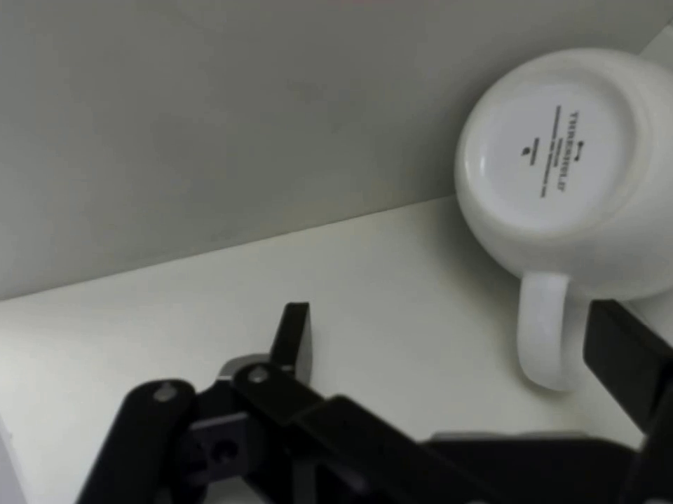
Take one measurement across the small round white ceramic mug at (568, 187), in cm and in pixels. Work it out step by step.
Actual size ~ 9.8 cm
Edge pixels: (484, 95), (662, 291)
Apparent size = sqrt((662 - 484)**2 + (291 - 95)**2) = 265 px
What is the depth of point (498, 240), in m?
0.192
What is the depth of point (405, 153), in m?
0.196
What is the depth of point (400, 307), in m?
0.199
